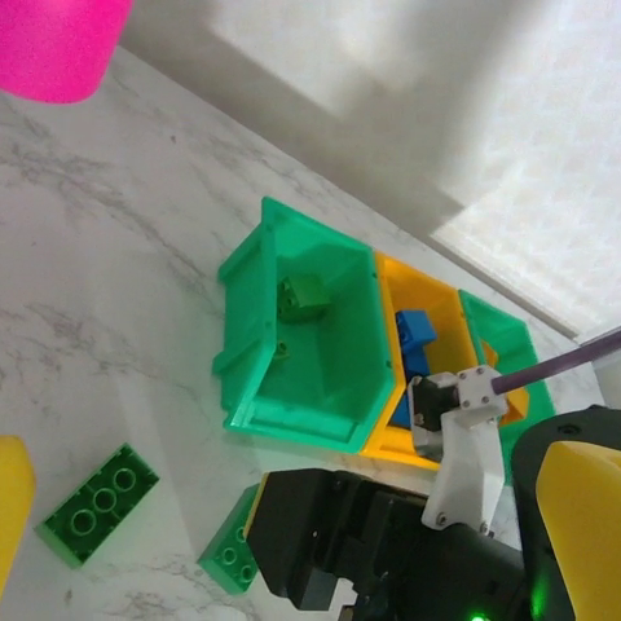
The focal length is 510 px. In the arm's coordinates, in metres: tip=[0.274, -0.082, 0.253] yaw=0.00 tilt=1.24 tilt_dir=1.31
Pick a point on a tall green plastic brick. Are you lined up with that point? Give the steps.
Tall green plastic brick: pixel (225, 559)
Spot straight below the gripper: (4, 595)
Gap right in the image ≈ 0.115 m
Gap up in the image ≈ 0.027 m
Image right, in the arm's axes = (cos(yaw), sin(yaw)) = (cos(0.00), sin(0.00)) = (1.000, 0.000)
Image up, in the arm's axes = (-sin(yaw), cos(yaw)) = (0.000, 1.000)
Move = gap right * image right + gap up * image up = 0.115 * (1.000, 0.000) + 0.027 * (0.000, 1.000) = (0.115, 0.027) m
Target = tip + move = (0.274, -0.082) + (0.115, 0.027) = (0.389, -0.055) m
Distance to move = sqrt(0.115^2 + 0.027^2) = 0.118 m
Lined up (within 0.02 m)? 0.118 >= 0.02, so no
